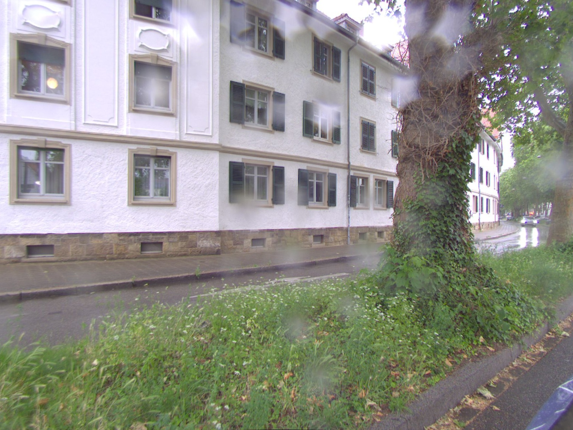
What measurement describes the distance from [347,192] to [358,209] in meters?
1.21

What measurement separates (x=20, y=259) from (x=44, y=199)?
1.80 m

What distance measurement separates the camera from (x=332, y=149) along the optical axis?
1688 centimetres

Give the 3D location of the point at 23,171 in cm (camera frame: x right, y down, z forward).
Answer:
(-806, -129, 1083)

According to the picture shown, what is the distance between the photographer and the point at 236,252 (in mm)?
13305

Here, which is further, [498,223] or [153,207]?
[498,223]

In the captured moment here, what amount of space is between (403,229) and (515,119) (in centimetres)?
1860

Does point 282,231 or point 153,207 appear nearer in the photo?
point 153,207

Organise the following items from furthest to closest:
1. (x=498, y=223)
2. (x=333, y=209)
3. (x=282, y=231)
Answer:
(x=498, y=223)
(x=333, y=209)
(x=282, y=231)

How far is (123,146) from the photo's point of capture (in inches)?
453

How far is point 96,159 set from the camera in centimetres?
1119

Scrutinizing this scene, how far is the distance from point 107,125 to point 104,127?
118 mm

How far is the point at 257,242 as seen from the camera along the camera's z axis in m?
14.2

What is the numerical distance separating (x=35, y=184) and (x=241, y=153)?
6.74m

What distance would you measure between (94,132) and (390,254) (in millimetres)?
10263

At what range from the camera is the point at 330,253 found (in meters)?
13.5

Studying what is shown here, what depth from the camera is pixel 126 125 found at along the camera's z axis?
11.5 meters

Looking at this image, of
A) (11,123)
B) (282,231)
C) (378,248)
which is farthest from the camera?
(282,231)

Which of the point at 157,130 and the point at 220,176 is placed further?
the point at 220,176

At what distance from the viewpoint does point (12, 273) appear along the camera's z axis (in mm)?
8719

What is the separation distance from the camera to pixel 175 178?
1215 cm

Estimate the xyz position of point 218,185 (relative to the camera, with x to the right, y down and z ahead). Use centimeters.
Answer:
(-245, -104, 1281)

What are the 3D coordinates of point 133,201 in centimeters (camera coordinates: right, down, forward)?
(-499, -43, 1159)
